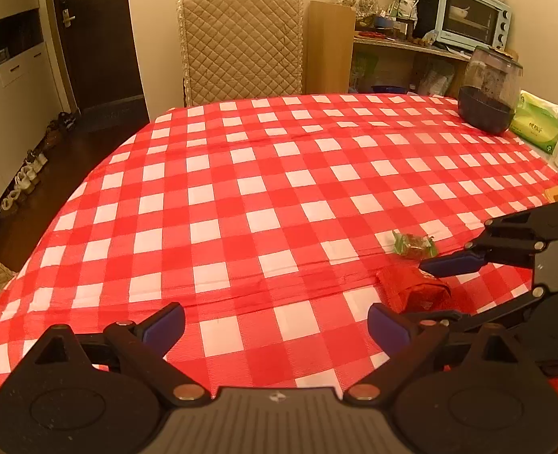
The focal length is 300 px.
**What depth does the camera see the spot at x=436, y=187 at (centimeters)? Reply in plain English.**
The camera sees the spot at x=436, y=187 at a depth of 32.5 cm.

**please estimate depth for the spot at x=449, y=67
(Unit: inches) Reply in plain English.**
The camera sees the spot at x=449, y=67 at a depth of 38.9 in.

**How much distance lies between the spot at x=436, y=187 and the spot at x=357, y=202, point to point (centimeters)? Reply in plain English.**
A string stretched from the spot at x=436, y=187 to the spot at x=357, y=202 would measure 11.4 cm.

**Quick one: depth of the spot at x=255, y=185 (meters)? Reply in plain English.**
The z-distance from the camera to the spot at x=255, y=185 is 0.316 m.

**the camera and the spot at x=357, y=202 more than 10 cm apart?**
yes

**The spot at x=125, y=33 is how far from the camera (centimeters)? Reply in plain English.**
The distance between the lens and the spot at x=125, y=33 is 197.0 cm.

